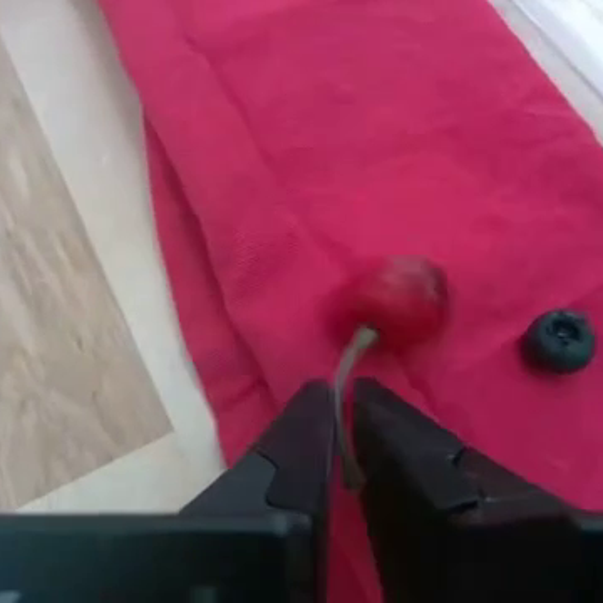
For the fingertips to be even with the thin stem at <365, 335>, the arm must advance 1.6 cm.
